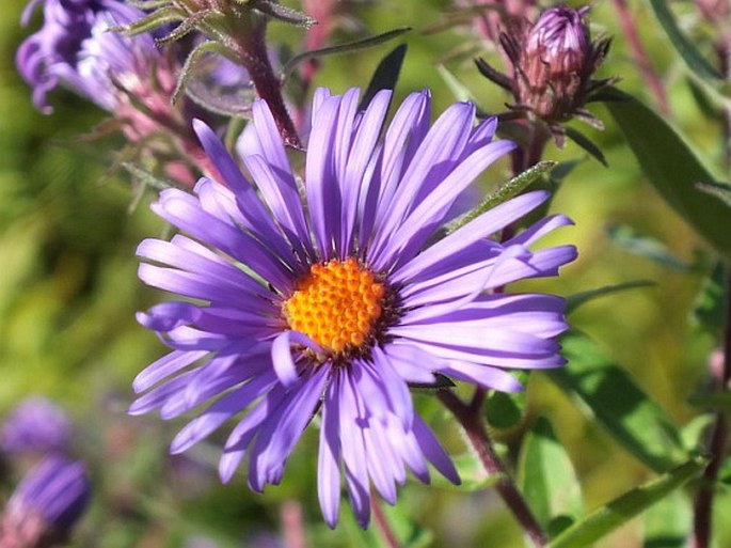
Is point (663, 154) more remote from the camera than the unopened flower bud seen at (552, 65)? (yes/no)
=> Yes.
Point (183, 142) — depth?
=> 17.1 centimetres.
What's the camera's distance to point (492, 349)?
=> 13.5 centimetres.
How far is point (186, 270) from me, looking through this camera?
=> 14.2 centimetres.
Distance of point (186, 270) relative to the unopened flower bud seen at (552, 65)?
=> 4.1 centimetres.
